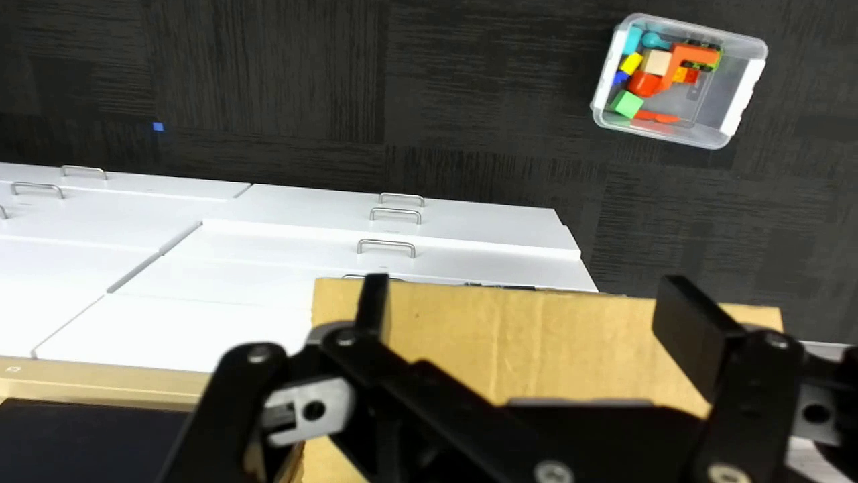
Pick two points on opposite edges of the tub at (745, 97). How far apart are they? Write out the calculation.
True size ≈ 34.5 cm
Edges: (603, 66), (750, 98)
Apparent size = sqrt((750 - 603)^2 + (98 - 66)^2) = 150 px
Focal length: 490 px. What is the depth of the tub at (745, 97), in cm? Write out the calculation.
Depth = focal length * true size / apparent size = 490 * 34.5 / 150 = 112.7 cm
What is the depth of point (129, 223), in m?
0.989
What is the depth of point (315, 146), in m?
1.351
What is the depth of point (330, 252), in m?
0.939
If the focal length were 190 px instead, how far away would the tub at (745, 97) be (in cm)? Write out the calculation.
Depth = focal length * true size / apparent size = 190 * 34.5 / 150 = 43.7 cm
